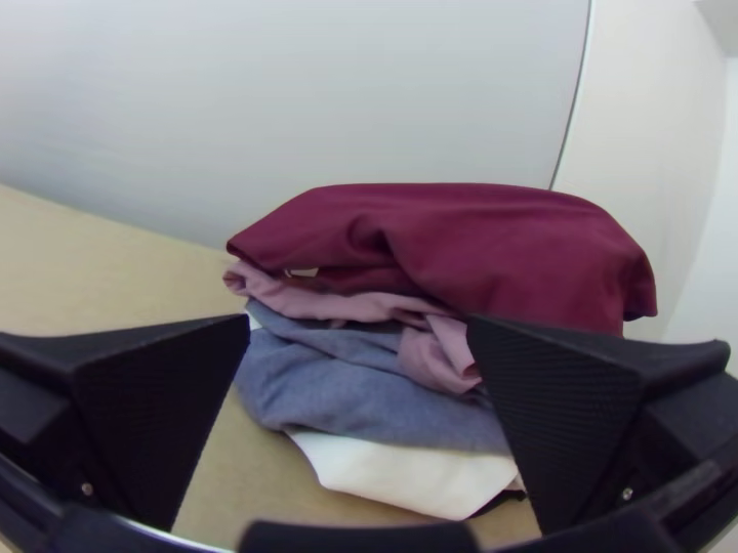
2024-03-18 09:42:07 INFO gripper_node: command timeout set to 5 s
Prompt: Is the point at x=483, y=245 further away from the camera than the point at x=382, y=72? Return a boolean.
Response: false

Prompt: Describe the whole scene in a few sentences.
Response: A loose pile of folded and crumpled fabric in several colours sits on a light tan surface. Pale, plain panels rise behind it. Two dark gripper fingers reach in from the left and right edges of the view.

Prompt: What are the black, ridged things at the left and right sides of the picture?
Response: They are the fingers of the gripper.

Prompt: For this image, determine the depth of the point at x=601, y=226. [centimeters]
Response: approx. 18.6 centimeters

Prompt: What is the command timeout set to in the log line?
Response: 5 s

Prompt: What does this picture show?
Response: It shows a gripper's view of a heap of cloth on a tan surface in front of pale walls.

